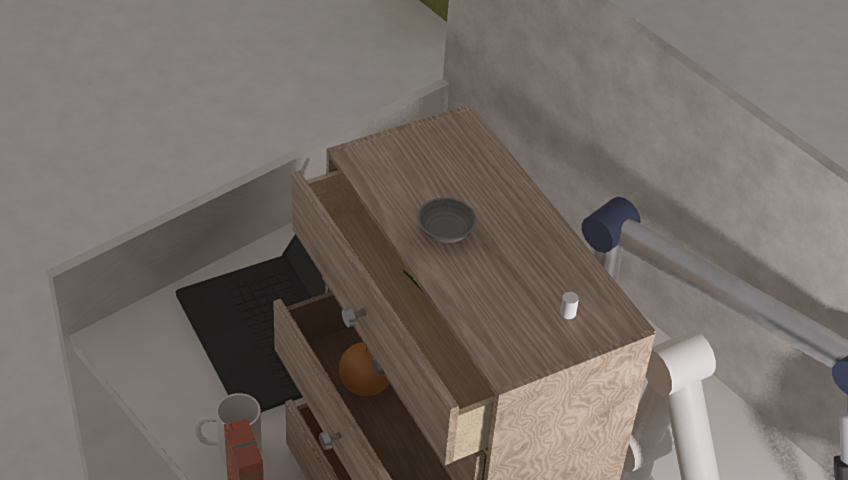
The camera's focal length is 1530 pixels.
Tell me if the bowl would slide into a 0.5 feet opening without touching the sides. yep
From the camera, how far is the bowl? (Unit: feet) 6.8 feet
